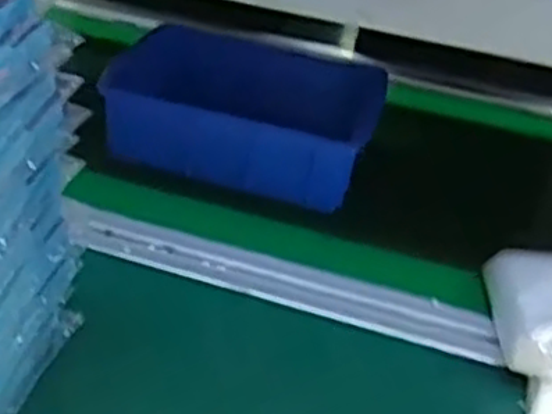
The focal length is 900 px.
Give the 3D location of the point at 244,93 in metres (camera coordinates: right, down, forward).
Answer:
(-0.026, -0.090, 0.719)

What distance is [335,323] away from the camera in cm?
56.3

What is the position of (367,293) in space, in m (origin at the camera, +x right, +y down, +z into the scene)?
(0.059, 0.057, 0.595)

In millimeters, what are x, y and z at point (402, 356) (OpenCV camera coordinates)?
(76, 90, 549)

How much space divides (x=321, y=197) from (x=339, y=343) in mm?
134

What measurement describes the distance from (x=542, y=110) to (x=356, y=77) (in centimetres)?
24.4

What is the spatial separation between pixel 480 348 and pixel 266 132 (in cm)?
20.7

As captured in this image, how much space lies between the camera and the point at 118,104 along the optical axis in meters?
0.66

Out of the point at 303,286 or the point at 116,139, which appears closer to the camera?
the point at 303,286

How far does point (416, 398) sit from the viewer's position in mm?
525

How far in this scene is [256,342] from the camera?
550 millimetres

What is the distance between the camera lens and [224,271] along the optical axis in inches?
23.49

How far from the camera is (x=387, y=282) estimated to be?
624mm

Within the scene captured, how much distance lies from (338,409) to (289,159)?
0.20m

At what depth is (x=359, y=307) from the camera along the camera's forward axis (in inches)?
22.97

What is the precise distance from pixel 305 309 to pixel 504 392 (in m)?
0.13

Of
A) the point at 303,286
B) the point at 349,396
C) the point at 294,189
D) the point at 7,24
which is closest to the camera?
the point at 7,24

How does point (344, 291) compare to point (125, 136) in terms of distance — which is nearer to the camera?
point (344, 291)

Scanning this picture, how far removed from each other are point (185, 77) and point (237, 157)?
10.2 centimetres

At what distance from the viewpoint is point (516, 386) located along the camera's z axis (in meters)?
0.53

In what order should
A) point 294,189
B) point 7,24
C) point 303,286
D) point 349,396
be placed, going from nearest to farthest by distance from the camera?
point 7,24, point 349,396, point 303,286, point 294,189

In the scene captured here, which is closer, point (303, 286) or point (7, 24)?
point (7, 24)

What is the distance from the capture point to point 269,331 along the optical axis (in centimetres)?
55.5
